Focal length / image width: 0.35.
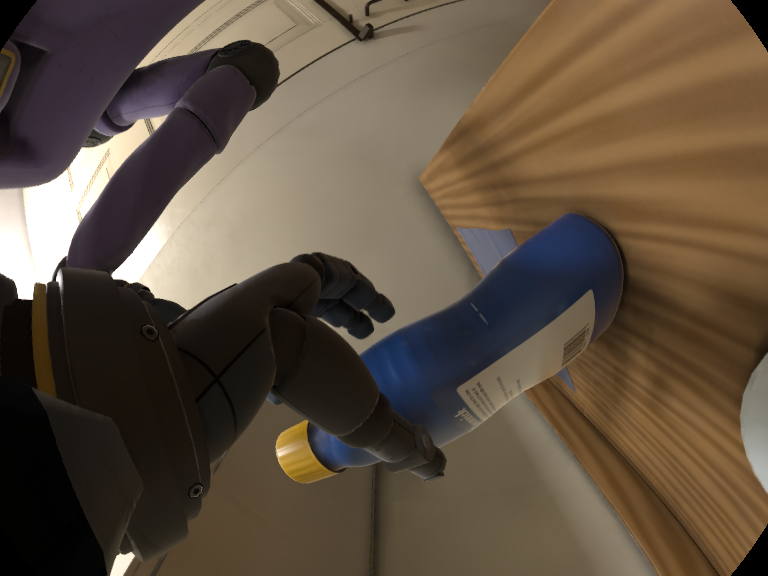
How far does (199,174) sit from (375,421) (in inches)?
24.99

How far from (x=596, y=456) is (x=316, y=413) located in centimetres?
38.9

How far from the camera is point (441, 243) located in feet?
1.668

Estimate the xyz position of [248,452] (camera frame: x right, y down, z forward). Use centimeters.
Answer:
(-17.3, 21.0, 27.3)

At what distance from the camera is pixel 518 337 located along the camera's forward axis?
0.122 m

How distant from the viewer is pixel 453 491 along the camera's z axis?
34.8cm

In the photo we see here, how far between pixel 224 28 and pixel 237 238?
23.74 inches

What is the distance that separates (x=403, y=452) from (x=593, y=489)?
345 mm

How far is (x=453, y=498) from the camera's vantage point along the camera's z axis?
33.5 cm

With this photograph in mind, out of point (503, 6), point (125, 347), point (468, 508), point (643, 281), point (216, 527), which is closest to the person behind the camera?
point (125, 347)

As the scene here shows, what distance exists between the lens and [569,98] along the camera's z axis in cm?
8.3

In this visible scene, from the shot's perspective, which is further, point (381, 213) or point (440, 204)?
point (381, 213)

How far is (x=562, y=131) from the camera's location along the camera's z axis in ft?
0.338

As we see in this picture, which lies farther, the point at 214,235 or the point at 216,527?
the point at 214,235

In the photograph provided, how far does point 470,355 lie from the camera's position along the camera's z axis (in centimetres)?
12.5

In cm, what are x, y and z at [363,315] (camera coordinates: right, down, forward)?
(-1.4, 1.9, 18.2)

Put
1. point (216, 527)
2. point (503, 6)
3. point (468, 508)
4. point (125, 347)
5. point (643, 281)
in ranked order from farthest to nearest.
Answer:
point (503, 6), point (468, 508), point (216, 527), point (643, 281), point (125, 347)

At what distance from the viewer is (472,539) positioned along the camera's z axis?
247 mm

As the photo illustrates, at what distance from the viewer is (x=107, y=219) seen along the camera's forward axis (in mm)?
136

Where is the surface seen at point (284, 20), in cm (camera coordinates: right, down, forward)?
(-23.9, -64.1, 39.2)

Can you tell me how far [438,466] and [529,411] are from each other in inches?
16.11

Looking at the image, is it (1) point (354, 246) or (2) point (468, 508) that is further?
(1) point (354, 246)

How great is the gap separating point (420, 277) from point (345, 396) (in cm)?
45.9
